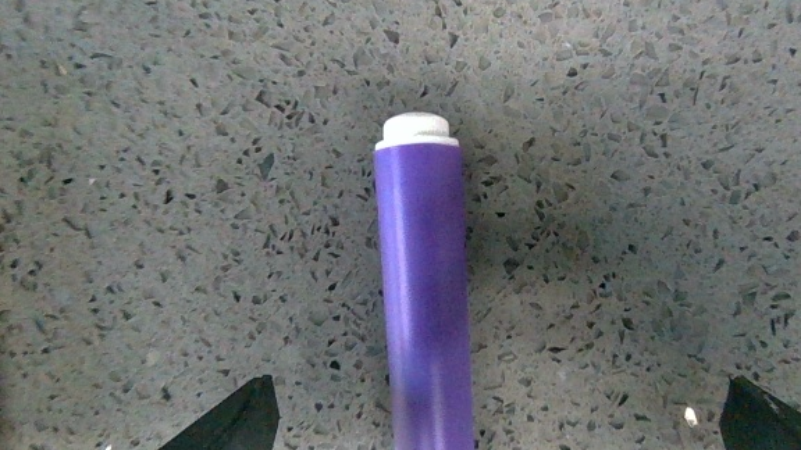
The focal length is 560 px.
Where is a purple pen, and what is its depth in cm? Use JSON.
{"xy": [419, 171], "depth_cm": 9.6}
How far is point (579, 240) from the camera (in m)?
0.110
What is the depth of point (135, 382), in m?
0.114
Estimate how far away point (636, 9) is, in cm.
10.5
